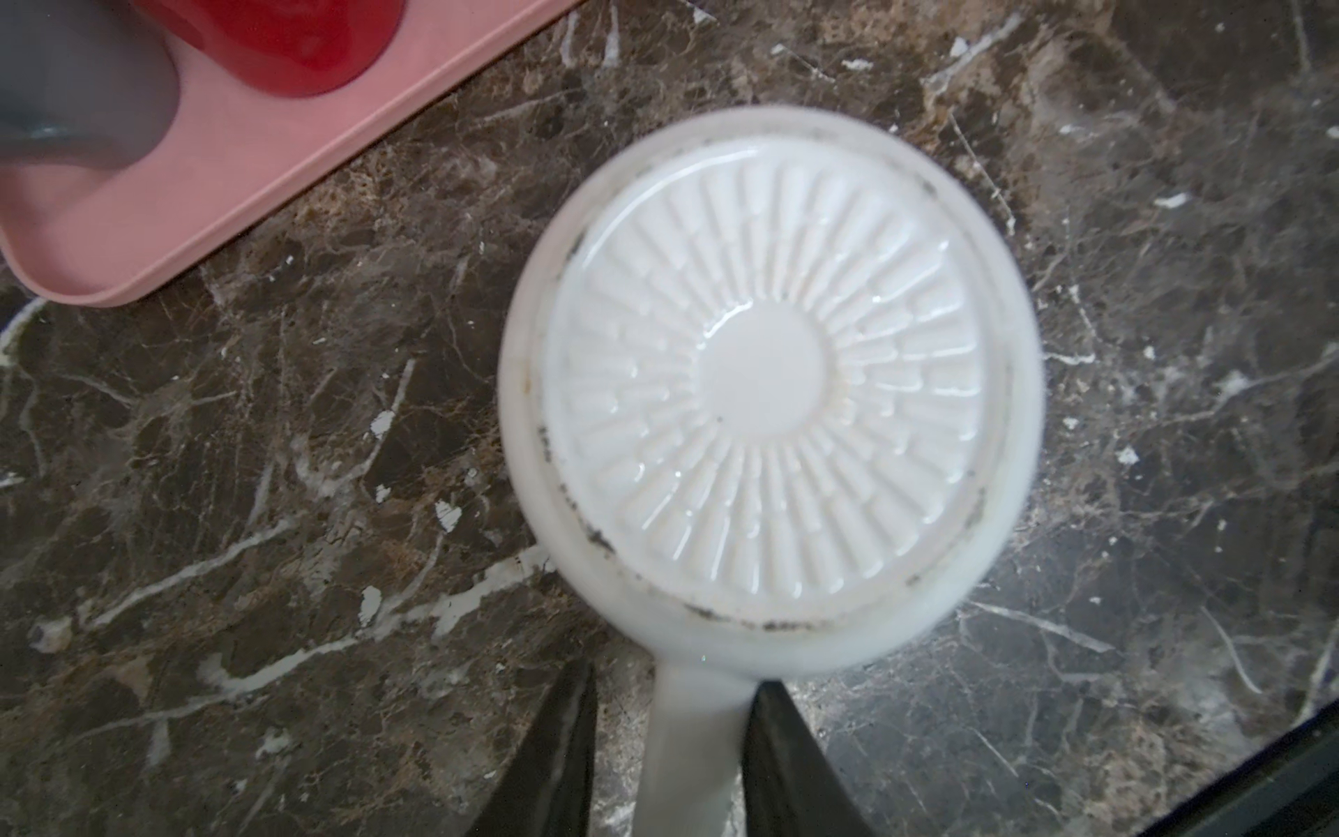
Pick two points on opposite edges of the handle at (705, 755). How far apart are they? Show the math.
True size ≈ 1.6 cm
Endpoints: (645, 747), (739, 761)
Size in pixels = √((739 − 645)² + (761 − 747)²) = 95 px
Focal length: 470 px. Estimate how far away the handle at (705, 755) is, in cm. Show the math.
Depth = focal length × true size ÷ size in pixels = 470 × 1.6 ÷ 95 = 7.9 cm
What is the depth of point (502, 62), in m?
0.177
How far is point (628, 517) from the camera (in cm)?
7.5
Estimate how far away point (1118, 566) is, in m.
0.148
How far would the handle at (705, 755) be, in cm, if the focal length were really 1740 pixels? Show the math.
Depth = focal length × true size ÷ size in pixels = 1740 × 1.6 ÷ 95 = 29.3 cm
